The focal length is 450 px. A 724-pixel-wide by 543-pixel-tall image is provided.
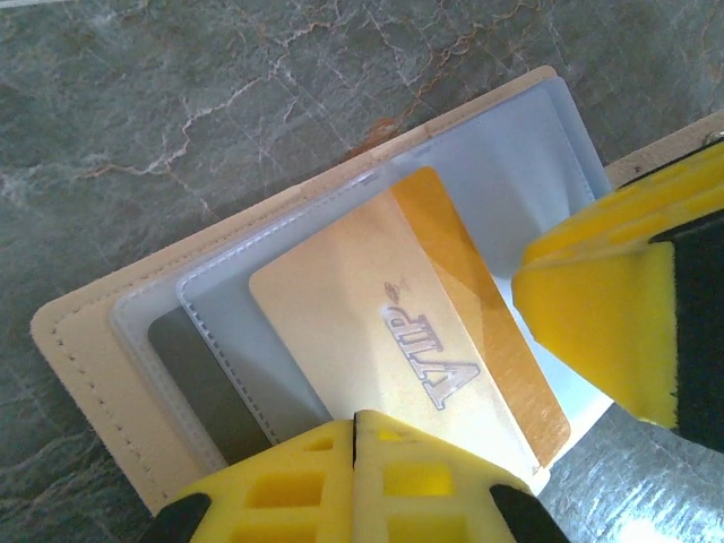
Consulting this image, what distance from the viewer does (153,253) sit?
0.297ft

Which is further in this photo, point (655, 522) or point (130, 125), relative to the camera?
point (655, 522)

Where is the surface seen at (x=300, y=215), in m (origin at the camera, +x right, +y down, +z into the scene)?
(-0.013, -0.013, 0.102)

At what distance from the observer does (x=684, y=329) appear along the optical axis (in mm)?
73

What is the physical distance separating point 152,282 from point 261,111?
0.156ft

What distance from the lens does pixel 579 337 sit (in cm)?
9.1

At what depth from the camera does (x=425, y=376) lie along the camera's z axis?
0.11 metres

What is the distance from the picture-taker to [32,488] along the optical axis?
7.8cm

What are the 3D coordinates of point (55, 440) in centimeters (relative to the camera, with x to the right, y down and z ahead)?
(-5.4, 3.0, 8.0)

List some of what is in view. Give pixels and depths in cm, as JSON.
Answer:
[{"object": "dark card", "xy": [198, 368], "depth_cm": 8.7}, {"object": "gold card", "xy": [373, 294], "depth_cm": 10.5}, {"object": "card holder", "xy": [85, 351], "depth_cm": 8.0}]

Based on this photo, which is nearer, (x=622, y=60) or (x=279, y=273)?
(x=279, y=273)

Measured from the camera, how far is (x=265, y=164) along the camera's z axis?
0.10 m

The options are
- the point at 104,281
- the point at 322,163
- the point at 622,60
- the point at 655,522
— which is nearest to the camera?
the point at 104,281

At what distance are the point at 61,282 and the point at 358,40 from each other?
93mm

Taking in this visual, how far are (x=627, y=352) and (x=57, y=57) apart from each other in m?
0.12

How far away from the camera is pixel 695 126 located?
7.68 inches

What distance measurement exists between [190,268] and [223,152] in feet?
0.09

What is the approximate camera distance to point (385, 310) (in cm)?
10.5
